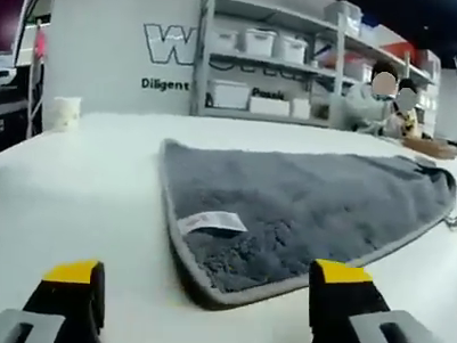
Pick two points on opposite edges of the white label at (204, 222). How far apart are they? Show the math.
True size ≈ 5.1 cm
Opposite edges: (178, 224), (241, 220)
Apparent size = √((241 - 178)² + (224 - 220)²) = 63 px
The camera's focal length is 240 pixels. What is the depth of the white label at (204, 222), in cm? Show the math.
Depth = focal length · true size / apparent size = 240 · 5.1 / 63 = 19.4 cm
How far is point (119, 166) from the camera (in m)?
0.328
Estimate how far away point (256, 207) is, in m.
0.221
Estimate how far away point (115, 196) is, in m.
0.235
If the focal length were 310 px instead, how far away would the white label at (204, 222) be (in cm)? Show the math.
Depth = focal length · true size / apparent size = 310 · 5.1 / 63 = 25.1 cm
